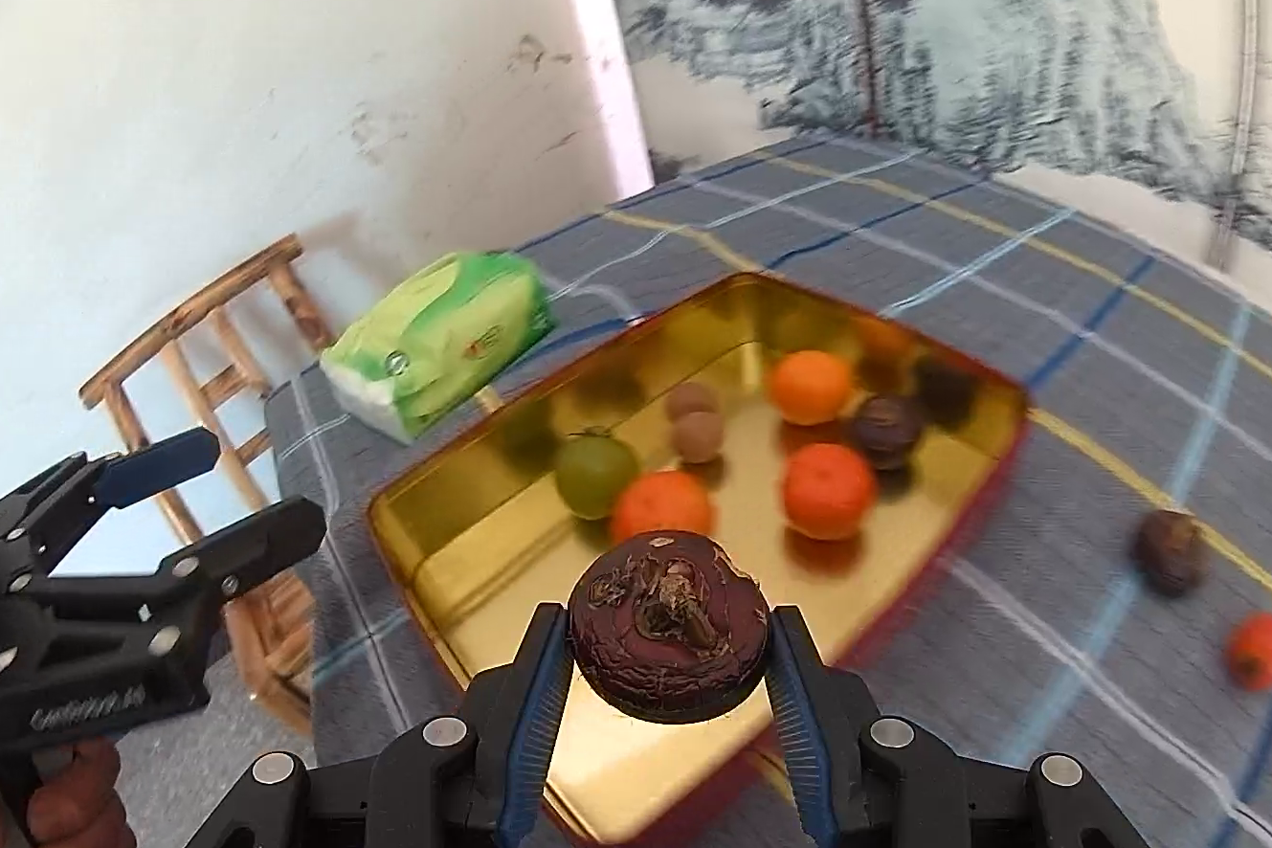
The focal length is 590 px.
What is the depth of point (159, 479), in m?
0.166
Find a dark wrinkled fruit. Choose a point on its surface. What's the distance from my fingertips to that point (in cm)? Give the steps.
Where the fingertips would meet: at (669, 628), depth ≈ 12.9 cm
Dark wrinkled fruit: at (666, 638), depth ≈ 10.6 cm
Ahead = object depth - fingertip depth = 10.6 - 12.9 = -2.3 cm
Right of the fingertips ≈ -0.1 cm
Down from the fingertips ≈ -0.4 cm
Distance = √(ahead² + right² + down²) = √((-2.3)² + (-0.1)² + (-0.4)²) = 2.3 cm
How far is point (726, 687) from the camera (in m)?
0.104
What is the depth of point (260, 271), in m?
0.665
